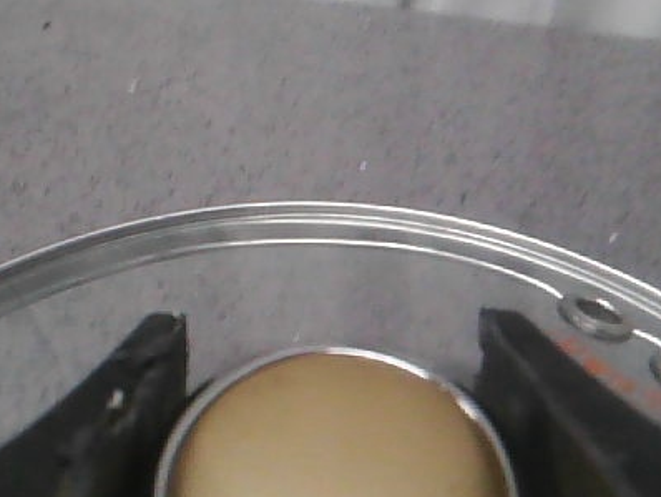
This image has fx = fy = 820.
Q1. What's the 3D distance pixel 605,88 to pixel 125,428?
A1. 0.431 meters

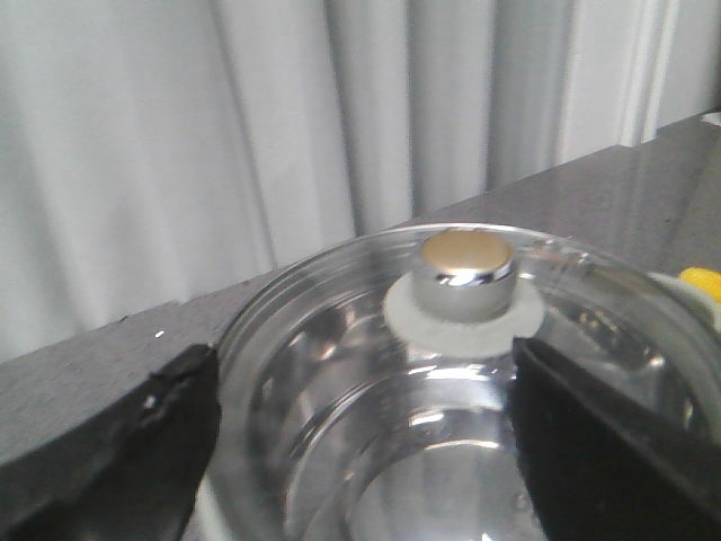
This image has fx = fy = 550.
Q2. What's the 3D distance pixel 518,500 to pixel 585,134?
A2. 0.644 meters

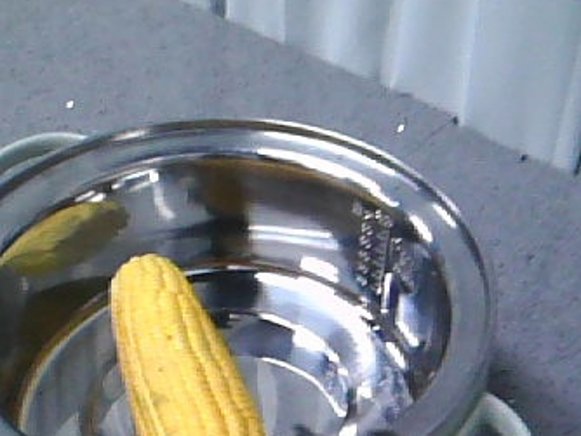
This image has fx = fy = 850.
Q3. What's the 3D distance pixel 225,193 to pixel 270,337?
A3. 0.082 meters

